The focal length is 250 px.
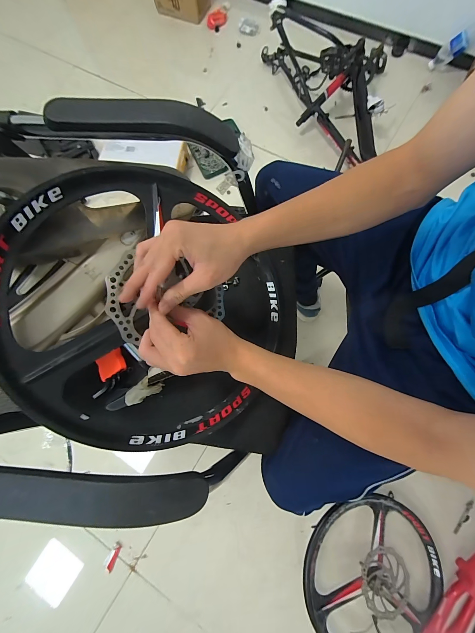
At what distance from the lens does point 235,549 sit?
0.771 m

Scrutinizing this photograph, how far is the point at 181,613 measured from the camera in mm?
750

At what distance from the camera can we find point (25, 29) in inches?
54.59

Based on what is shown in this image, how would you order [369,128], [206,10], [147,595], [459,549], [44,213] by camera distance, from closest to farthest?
[44,213] < [459,549] < [147,595] < [369,128] < [206,10]

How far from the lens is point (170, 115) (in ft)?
1.236

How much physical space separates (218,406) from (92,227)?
338 mm

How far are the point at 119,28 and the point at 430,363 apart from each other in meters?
2.089

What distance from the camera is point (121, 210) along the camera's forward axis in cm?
42.4

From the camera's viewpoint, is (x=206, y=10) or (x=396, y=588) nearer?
(x=396, y=588)

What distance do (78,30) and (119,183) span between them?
174.4 cm

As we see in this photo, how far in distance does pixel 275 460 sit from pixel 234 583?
72.4cm

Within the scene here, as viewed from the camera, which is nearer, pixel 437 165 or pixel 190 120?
pixel 437 165

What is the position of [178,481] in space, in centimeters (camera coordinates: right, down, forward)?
(-6.4, 18.5, 27.0)

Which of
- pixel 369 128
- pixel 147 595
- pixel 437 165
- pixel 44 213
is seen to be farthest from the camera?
pixel 369 128

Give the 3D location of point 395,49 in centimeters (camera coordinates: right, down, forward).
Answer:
(79.2, -130.8, 129.2)

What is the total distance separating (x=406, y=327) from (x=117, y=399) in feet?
1.657

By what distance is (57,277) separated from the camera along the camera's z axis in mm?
385

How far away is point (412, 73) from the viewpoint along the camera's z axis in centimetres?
120.6

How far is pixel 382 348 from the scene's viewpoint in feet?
1.304

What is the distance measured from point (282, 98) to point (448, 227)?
125.6cm

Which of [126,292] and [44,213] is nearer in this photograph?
[126,292]

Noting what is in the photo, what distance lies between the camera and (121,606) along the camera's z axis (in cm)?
75.0

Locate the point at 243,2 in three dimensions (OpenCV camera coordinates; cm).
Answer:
(4.3, -160.4, 140.6)
